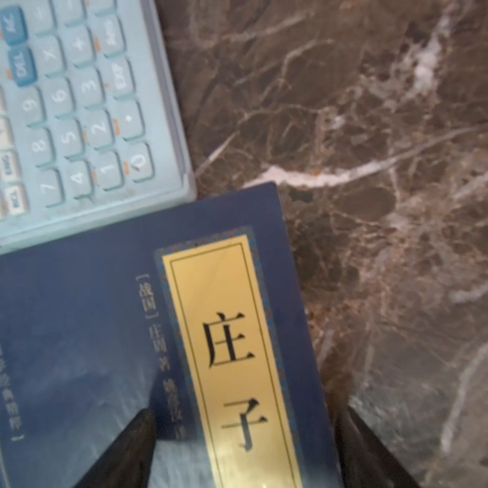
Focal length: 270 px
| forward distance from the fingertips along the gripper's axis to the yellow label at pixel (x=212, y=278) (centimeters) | 0.7 |
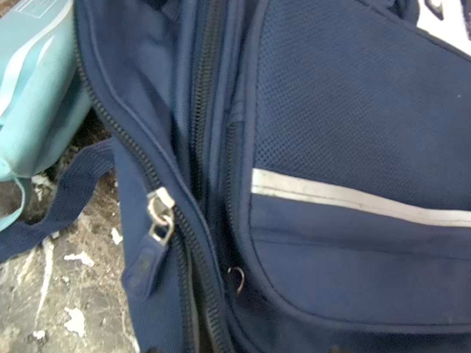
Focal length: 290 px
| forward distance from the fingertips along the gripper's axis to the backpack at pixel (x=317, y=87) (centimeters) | 8.7 |
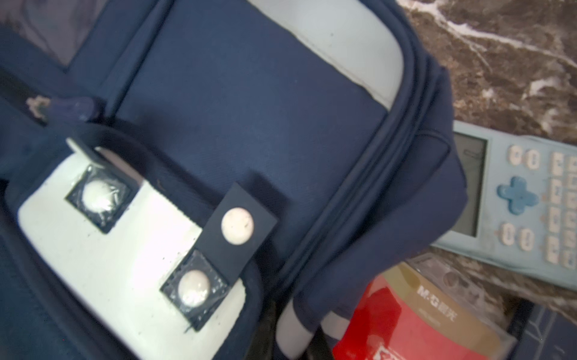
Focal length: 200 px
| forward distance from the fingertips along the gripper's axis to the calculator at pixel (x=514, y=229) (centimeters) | 3.9 |
